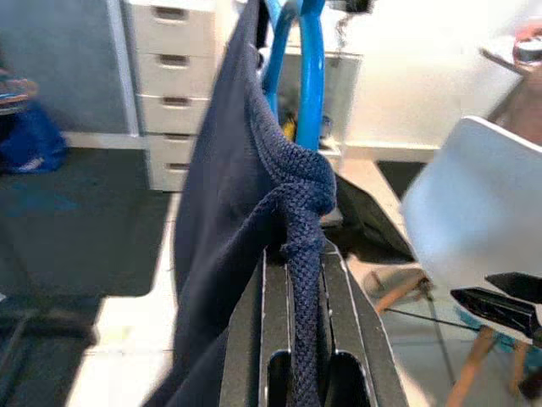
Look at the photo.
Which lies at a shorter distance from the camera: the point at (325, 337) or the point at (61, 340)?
The point at (325, 337).
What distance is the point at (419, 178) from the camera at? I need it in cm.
~79.2 centimeters.
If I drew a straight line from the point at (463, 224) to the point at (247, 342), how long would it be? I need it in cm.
~69.3 centimeters.
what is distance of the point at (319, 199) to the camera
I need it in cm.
~8.4 centimeters.
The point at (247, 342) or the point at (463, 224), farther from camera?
The point at (463, 224).
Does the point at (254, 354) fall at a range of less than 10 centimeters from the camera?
Yes.
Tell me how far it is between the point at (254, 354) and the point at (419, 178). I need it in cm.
~80.6 centimeters.
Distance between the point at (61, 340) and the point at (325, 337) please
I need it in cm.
~108.6 centimeters.
